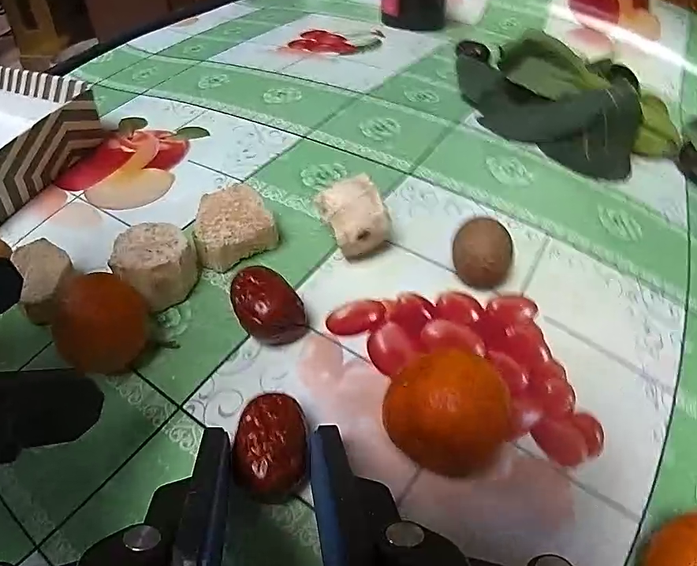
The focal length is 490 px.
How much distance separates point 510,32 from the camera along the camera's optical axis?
15.18 inches

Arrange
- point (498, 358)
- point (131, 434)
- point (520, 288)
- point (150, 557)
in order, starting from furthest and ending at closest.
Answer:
point (520, 288) > point (498, 358) > point (131, 434) > point (150, 557)

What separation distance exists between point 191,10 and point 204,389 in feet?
1.392

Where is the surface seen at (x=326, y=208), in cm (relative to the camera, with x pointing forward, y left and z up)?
(16.7, 0.7, 2.6)

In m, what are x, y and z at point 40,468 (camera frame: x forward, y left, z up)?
(0.116, 0.091, -0.055)

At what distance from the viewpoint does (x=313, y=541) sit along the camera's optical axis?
4.35 inches

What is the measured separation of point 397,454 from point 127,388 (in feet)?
0.280

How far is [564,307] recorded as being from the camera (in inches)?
6.52

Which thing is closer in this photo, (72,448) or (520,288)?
(72,448)

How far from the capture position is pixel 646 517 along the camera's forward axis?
0.370ft

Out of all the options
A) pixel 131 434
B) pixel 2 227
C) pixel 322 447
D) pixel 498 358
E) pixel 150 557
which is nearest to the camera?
pixel 150 557

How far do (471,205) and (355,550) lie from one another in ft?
0.520

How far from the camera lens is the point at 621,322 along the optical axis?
161 mm

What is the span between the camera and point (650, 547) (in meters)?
0.101

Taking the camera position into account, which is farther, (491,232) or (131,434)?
(491,232)

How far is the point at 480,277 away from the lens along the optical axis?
0.531 ft

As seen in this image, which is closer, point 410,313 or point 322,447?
point 322,447

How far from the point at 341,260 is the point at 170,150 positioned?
120 millimetres

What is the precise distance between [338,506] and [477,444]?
0.038 meters

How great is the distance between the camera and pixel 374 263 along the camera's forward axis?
178mm

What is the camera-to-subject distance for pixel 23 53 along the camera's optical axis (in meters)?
1.735

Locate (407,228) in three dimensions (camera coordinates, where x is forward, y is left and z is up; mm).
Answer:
(192, -24, 22)

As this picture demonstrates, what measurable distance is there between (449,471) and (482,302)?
66 millimetres
